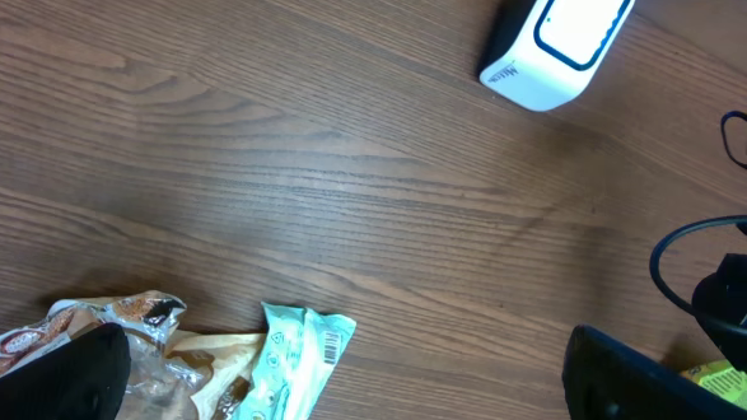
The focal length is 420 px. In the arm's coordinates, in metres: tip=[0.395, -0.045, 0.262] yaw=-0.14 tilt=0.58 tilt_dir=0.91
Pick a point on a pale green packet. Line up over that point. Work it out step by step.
Pale green packet: at (307, 339)
Going straight down, the gripper lands at: (242, 251)
Offset right in the image ~ 0.048 m
Offset up in the image ~ -0.066 m
Image right, in the arm's axes = (cos(yaw), sin(yaw)) = (cos(-0.14), sin(-0.14)) = (0.990, -0.140)
Image up, in the arm's axes = (-sin(yaw), cos(yaw)) = (0.140, 0.990)
Move = offset right * image right + offset up * image up = 0.048 * (0.990, -0.140) + (-0.066) * (0.140, 0.990) = (0.038, -0.072) m
New position = tip + move = (0.395, -0.045) + (0.038, -0.072) = (0.433, -0.117) m
Length of the move = sqrt(0.038**2 + (-0.072)**2) = 0.081 m
Lined up before the move (within 0.02 m)? 0.081 >= 0.02, so no
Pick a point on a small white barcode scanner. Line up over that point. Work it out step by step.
Small white barcode scanner: at (564, 12)
Going straight down, the gripper lands at: (242, 251)
Offset right in the image ~ 0.266 m
Offset up in the image ~ 0.214 m
Image right, in the arm's axes = (cos(yaw), sin(yaw)) = (cos(-0.14), sin(-0.14)) = (0.990, -0.140)
Image up, in the arm's axes = (-sin(yaw), cos(yaw)) = (0.140, 0.990)
Move = offset right * image right + offset up * image up = 0.266 * (0.990, -0.140) + 0.214 * (0.140, 0.990) = (0.293, 0.175) m
New position = tip + move = (0.395, -0.045) + (0.293, 0.175) = (0.688, 0.130) m
Length of the move = sqrt(0.293**2 + 0.175**2) = 0.341 m
Lined up before the move (within 0.02 m)? 0.341 >= 0.02, so no
